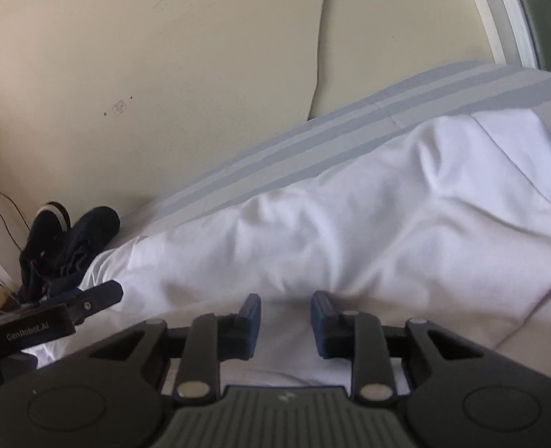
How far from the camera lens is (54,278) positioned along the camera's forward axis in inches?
17.37

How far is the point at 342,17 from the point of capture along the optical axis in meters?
0.415

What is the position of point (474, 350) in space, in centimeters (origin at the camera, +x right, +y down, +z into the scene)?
(5.3, 3.3, 6.5)

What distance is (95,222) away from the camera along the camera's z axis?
46.8 centimetres

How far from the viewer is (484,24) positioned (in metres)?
0.372

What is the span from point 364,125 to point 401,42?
224mm

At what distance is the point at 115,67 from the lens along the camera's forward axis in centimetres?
47.7

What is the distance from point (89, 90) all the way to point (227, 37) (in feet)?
0.988

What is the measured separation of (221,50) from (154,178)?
295 millimetres

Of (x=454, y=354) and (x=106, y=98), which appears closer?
(x=454, y=354)

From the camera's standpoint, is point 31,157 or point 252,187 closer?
point 252,187

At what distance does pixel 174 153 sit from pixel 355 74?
0.367 m

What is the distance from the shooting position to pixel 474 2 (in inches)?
13.92

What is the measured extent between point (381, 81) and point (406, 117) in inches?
7.95

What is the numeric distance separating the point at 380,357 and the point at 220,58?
0.525 m

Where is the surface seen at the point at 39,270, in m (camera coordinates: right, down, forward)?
(-0.449, 0.083, 0.455)

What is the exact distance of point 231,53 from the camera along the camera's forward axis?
0.464 meters

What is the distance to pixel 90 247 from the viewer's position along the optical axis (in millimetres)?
404

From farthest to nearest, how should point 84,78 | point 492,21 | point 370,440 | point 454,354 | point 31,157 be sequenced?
point 31,157 > point 84,78 > point 492,21 > point 454,354 > point 370,440

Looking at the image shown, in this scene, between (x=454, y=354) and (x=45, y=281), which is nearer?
(x=454, y=354)

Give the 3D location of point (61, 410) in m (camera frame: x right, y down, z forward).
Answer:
(-0.045, 0.038, 0.044)

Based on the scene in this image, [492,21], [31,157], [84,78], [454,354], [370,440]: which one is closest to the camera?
[370,440]

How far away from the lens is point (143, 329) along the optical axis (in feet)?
0.265
